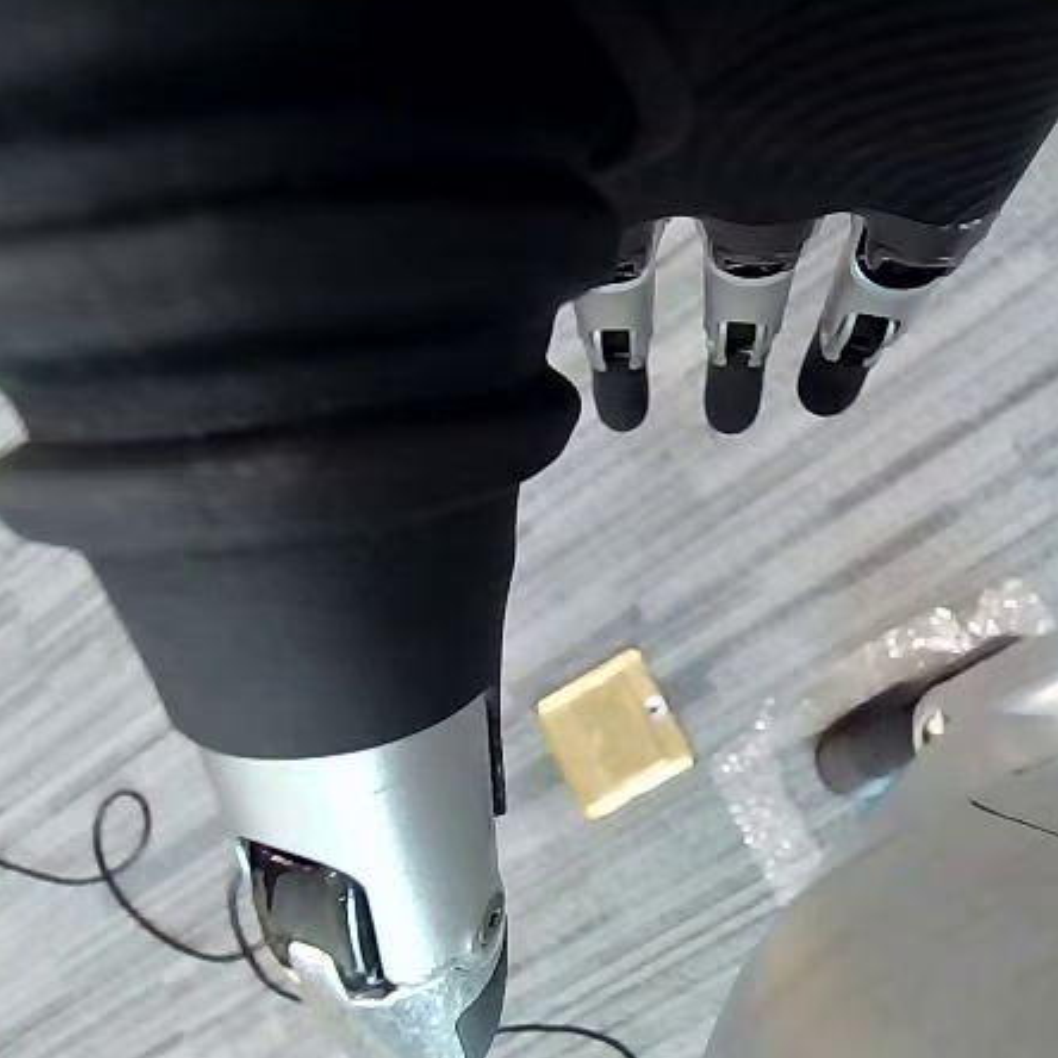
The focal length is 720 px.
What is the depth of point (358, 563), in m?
0.057
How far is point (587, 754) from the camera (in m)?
0.659
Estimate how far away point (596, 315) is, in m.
0.140
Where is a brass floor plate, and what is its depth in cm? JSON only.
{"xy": [615, 732], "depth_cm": 65.3}
